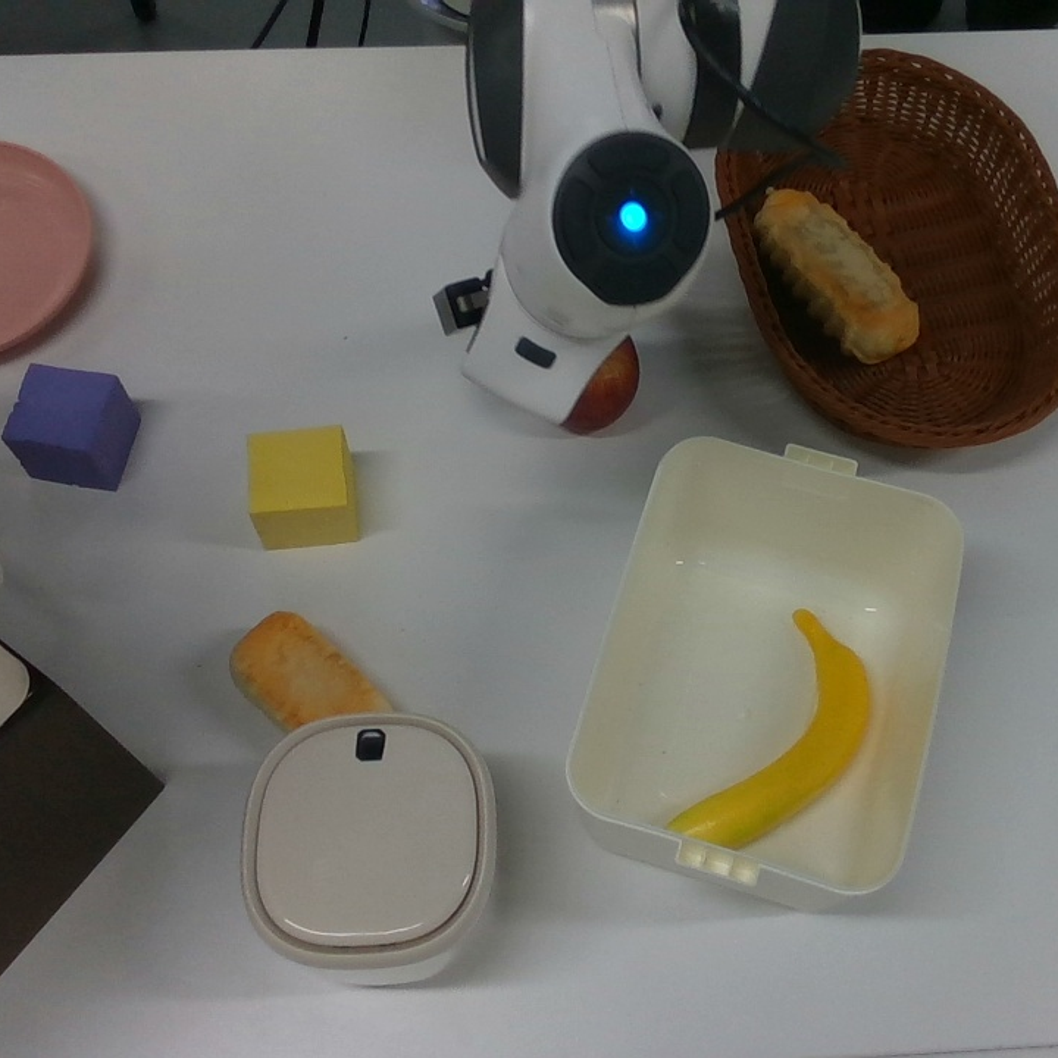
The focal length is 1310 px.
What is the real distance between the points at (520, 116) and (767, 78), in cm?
11.3
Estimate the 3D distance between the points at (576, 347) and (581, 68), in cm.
16.6
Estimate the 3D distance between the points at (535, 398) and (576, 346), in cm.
3.7
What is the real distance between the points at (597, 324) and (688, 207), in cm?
7.3
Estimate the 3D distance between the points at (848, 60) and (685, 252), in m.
0.130
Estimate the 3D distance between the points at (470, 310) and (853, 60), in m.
0.279
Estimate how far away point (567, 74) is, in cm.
56.0
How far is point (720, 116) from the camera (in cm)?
60.2
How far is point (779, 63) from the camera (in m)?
0.586
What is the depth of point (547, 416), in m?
0.708
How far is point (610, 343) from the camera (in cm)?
69.3
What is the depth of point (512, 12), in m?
0.571
